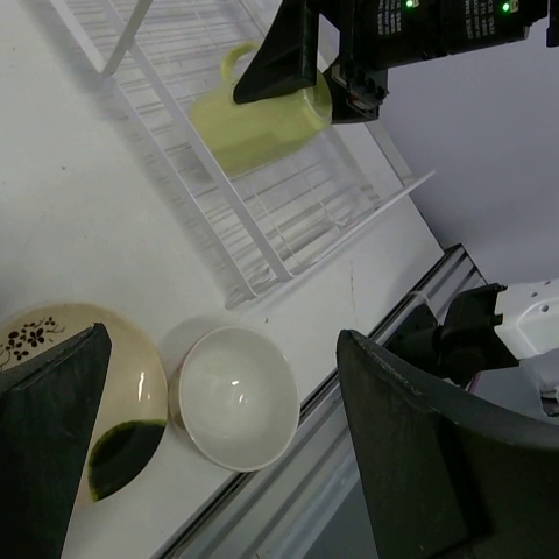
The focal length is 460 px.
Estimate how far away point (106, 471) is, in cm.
34.5
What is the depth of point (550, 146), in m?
0.628
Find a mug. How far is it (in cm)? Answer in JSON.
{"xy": [247, 136], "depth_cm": 39.2}
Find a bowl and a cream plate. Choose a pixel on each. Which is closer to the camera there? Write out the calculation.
Bowl: pixel (232, 393), depth ~ 43.5 cm
Cream plate: pixel (131, 418), depth ~ 37.4 cm
Depths: 37.4 < 43.5
Closer: cream plate
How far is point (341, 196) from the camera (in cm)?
63.3
